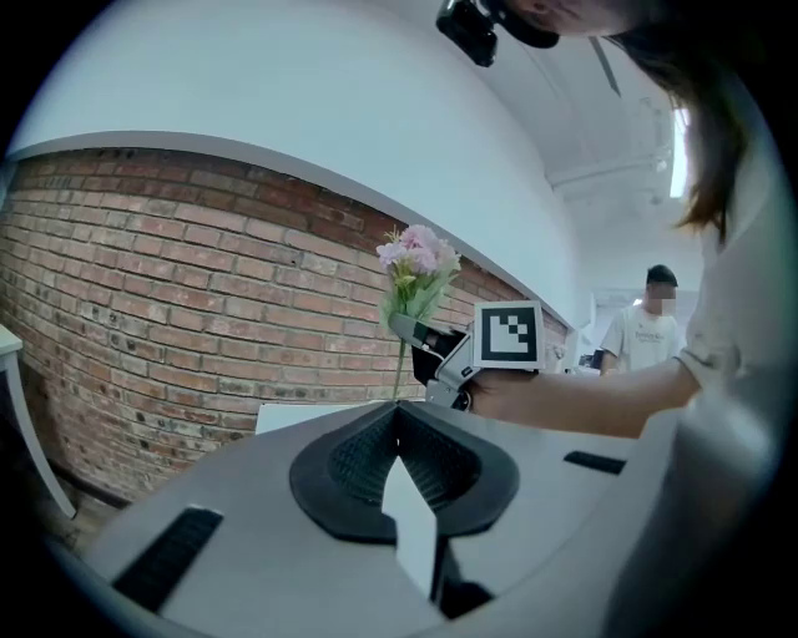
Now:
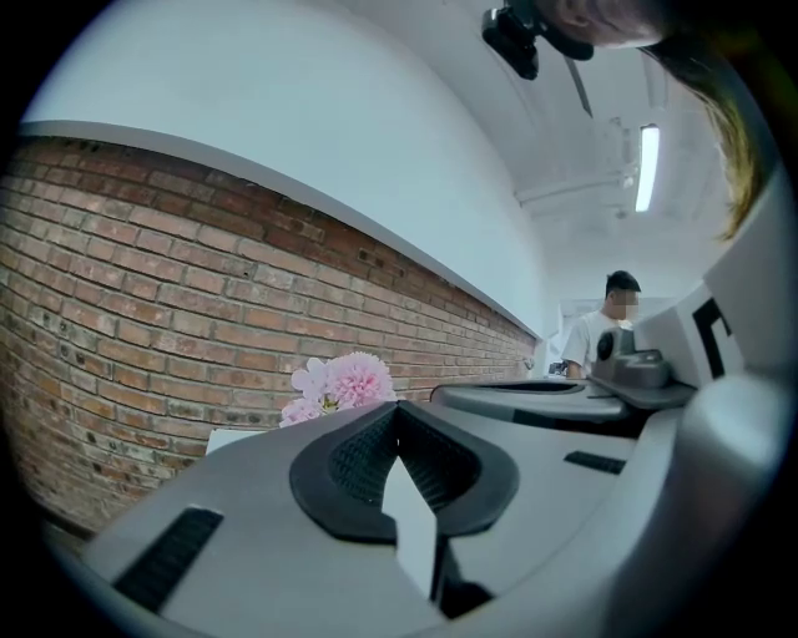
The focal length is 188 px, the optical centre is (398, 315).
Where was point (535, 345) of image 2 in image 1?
[566, 335]
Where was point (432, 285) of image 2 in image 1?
[465, 271]
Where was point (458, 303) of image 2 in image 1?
[490, 288]
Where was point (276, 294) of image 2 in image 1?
[322, 280]
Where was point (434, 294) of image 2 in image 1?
[467, 280]
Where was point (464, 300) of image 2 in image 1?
[496, 286]
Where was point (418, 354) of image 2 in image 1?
hidden
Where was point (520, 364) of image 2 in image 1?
[550, 353]
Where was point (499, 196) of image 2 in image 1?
[530, 179]
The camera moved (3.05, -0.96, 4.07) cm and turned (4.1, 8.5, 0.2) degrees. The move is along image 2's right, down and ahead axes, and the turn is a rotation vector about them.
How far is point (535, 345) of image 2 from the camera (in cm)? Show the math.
Match in image 1: (566, 335)
Lens distortion: too large to triangulate
Estimated depth ≈ 272.6 cm
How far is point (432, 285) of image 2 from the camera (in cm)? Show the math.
Match in image 1: (465, 271)
Lens distortion: small
With the camera's turn undone = (465, 271) rotated by (-4.1, -8.5, -0.2) degrees = (434, 286)
Disparity in x = 434 - 432 = 2 px, too small to triangulate
Estimated depth ≈ 91.1 cm
